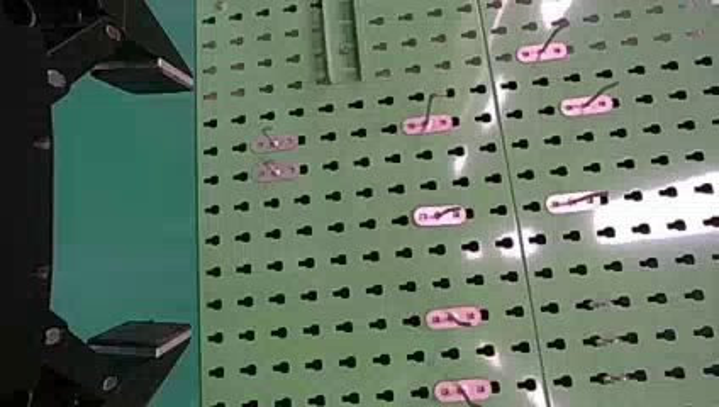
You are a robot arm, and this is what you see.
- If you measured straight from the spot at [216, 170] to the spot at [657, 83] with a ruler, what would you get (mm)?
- 735 mm
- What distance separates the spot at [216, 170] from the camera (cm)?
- 61.8 cm
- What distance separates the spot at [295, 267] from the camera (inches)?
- 22.8 in
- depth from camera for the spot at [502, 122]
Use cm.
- 59.3 cm
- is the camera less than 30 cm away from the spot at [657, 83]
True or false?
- False
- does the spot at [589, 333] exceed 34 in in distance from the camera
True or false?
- False
